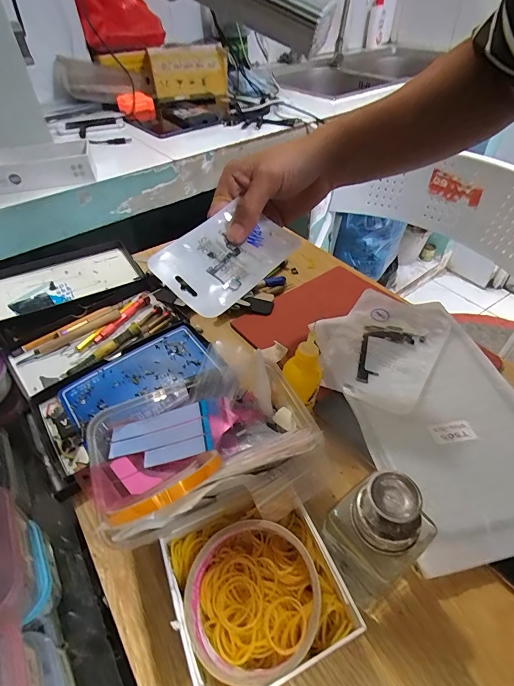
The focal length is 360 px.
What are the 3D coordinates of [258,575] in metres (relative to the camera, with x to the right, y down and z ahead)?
(0.001, 0.161, 0.251)

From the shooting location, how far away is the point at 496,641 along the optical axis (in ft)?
0.80

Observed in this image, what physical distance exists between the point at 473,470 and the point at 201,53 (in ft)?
3.32

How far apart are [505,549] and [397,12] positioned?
61.72 inches

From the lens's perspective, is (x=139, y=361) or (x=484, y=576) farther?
(x=139, y=361)

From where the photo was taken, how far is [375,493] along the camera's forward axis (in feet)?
0.66

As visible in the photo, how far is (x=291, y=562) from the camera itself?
251 mm

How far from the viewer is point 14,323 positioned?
0.44 m

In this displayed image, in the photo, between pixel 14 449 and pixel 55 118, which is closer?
pixel 14 449

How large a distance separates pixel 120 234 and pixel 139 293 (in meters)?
0.21

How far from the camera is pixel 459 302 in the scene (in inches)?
58.43

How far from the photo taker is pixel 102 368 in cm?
38.3

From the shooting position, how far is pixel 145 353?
398mm

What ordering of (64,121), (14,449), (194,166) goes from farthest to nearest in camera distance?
(64,121) → (194,166) → (14,449)

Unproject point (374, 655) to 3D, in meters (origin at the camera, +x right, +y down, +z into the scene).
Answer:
(0.078, 0.207, 0.240)

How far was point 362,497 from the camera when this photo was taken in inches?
8.57

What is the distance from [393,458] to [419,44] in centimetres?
153.6

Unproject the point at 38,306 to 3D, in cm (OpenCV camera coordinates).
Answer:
(-27.6, -4.6, 45.7)

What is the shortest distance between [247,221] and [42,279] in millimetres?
347

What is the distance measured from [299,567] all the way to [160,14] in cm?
105.9

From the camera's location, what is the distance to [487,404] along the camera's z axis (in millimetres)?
353

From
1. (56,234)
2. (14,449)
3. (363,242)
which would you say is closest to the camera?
(14,449)
